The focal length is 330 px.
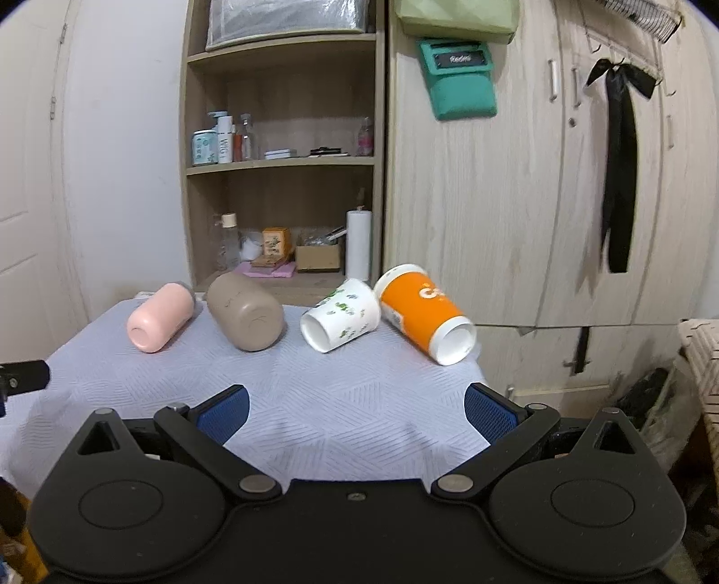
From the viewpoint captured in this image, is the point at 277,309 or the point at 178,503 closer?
the point at 178,503

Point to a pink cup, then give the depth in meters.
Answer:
[160, 318], 0.371 meters

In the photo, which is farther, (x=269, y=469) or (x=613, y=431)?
(x=269, y=469)

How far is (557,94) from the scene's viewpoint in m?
0.516

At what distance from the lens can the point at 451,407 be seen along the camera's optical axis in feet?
1.032

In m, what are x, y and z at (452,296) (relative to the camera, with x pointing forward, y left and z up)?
(0.734, -0.219, 0.033)

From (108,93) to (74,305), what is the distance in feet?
3.132

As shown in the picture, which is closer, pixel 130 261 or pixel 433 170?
pixel 433 170

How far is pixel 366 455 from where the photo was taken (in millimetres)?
258

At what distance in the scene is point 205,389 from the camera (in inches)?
12.80

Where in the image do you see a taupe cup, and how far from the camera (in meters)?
[246, 311], 0.363 meters

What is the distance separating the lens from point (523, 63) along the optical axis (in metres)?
0.499

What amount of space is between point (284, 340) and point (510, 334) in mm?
587

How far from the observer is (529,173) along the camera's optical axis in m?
0.606

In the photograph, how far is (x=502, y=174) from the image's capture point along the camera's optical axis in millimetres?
612

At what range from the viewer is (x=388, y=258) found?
709 mm

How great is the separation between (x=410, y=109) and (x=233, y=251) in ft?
2.083

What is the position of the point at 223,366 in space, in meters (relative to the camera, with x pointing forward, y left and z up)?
(0.366, 0.153, -0.064)

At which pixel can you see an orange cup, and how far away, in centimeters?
(425, 313), 38.5 centimeters

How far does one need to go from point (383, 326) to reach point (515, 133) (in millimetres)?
503
